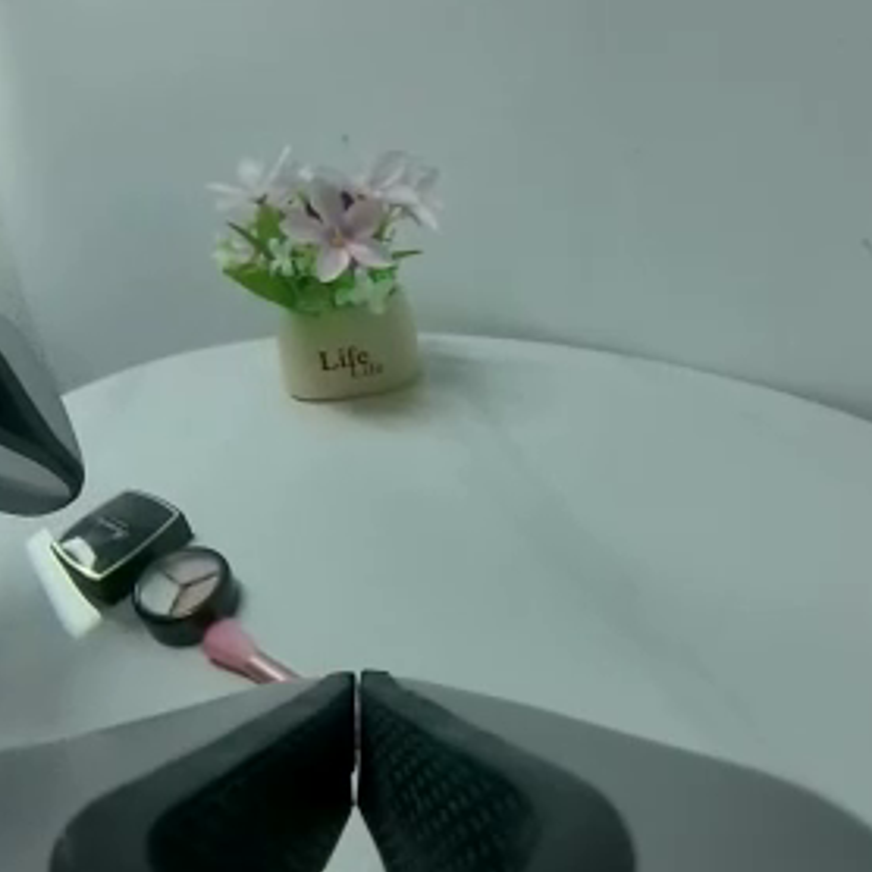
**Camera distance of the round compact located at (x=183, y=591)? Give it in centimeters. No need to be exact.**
21 cm.

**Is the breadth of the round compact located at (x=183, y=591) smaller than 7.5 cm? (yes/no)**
Yes.

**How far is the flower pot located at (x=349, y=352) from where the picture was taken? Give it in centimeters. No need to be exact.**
37 cm.

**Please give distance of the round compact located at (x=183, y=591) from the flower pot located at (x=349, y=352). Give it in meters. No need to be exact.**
0.23 m.

